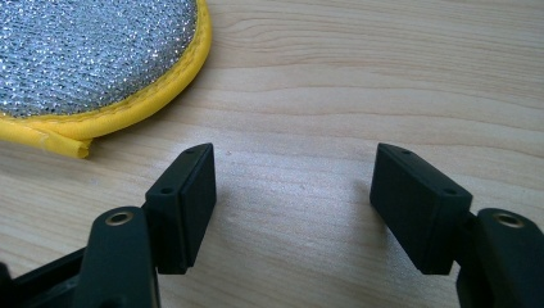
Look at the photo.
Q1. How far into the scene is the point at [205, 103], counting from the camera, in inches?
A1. The camera is 5.1 inches from the point at [205, 103].

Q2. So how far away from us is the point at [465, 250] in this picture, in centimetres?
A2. Roughly 6.3 centimetres.

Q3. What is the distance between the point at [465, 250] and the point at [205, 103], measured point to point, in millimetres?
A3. Close to 111 millimetres.

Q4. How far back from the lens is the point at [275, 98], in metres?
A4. Roughly 0.132 metres from the viewpoint.

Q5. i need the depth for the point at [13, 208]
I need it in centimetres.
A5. Estimated at 10.6 centimetres.

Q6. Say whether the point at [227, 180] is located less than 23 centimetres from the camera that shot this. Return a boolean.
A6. True

